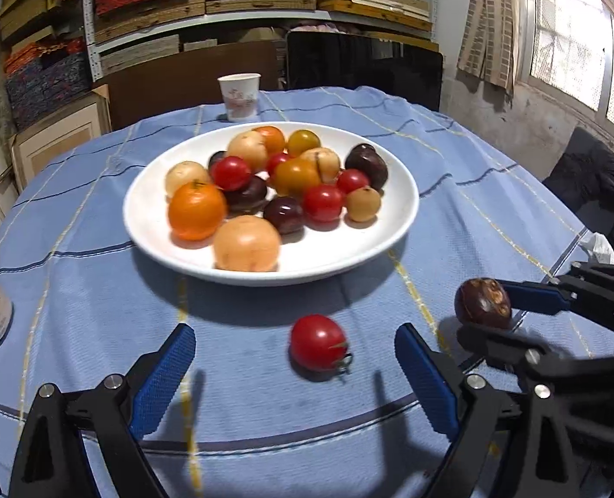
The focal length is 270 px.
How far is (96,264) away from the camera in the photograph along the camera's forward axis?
0.590 ft

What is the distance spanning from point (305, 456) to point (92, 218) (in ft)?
0.983

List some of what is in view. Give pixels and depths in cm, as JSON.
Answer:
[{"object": "blue tablecloth", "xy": [82, 230], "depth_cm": 20.9}]

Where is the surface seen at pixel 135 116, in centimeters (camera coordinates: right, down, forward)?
(-77.7, -62.2, 93.0)

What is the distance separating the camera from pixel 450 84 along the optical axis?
4.240 ft

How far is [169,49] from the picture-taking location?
2.789 ft

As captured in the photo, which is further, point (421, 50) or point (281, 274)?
point (421, 50)

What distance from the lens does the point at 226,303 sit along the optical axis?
0.164m

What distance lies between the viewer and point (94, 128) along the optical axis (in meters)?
0.826

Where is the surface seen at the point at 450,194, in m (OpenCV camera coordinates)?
(0.154, -0.059, 0.252)

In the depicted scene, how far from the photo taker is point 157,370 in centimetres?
7.4

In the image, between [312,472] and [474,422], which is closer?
[474,422]

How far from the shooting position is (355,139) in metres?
0.285

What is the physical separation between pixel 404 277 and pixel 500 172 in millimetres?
294

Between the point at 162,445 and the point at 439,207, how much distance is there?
295 mm

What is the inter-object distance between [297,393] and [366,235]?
0.125 meters

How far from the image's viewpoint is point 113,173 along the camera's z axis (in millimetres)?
296

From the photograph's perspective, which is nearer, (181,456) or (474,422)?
(474,422)
